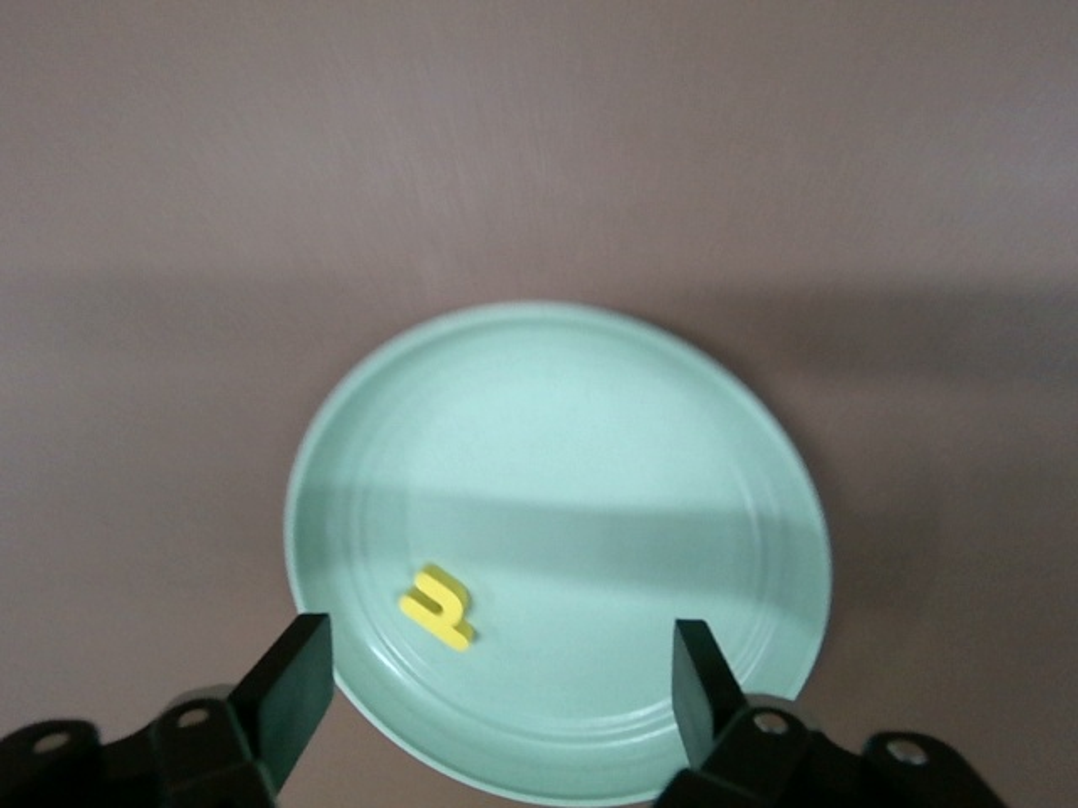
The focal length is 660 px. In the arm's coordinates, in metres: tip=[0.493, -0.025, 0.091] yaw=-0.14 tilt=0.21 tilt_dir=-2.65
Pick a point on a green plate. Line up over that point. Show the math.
Green plate: at (556, 453)
Spot straight below the gripper: (559, 519)
Offset right in the picture ≈ 0.000 m
Offset up in the picture ≈ 0.027 m
Picture right, in the arm's axes = (cos(yaw), sin(yaw)) = (cos(-0.14), sin(-0.14)) = (0.990, -0.140)
Picture up, in the arm's axes = (-sin(yaw), cos(yaw)) = (0.140, 0.990)
Move = offset right × picture right + offset up × picture up = 0.000 × (0.990, -0.140) + 0.027 × (0.140, 0.990) = (0.004, 0.027) m
New position = tip + move = (0.493, -0.025) + (0.004, 0.027) = (0.497, 0.002) m
Length of the move = √(0.004² + 0.027²) = 0.027 m
Lined up to begin with (within 0.02 m)? 0.027 ≥ 0.02, so no
